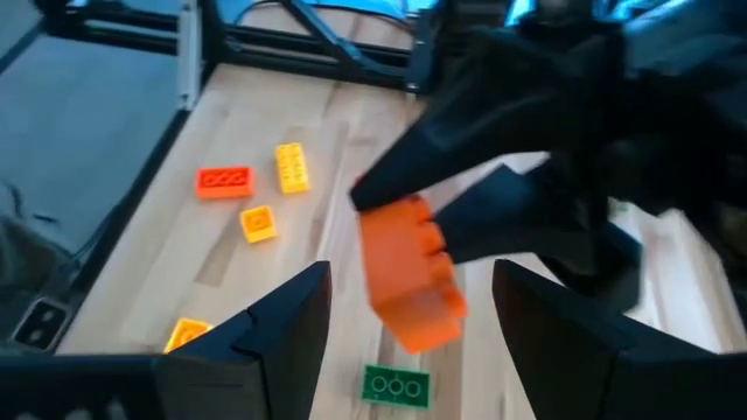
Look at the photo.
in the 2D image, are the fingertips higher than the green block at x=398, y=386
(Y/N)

Y.

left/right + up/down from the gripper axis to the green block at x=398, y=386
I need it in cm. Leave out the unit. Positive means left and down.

[-0.5, +22.6]

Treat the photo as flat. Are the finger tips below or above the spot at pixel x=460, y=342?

Above.

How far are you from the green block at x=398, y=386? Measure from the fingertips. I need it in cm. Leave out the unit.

28.9

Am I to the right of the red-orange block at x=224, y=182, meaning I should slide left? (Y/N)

Y.

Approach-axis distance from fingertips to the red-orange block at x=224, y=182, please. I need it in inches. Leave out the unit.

13.4

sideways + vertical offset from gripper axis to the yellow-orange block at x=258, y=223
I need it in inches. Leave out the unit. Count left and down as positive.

[+6.0, +4.4]

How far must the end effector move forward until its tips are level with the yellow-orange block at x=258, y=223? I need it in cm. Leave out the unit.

30.6

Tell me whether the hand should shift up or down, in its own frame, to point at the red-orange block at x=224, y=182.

down

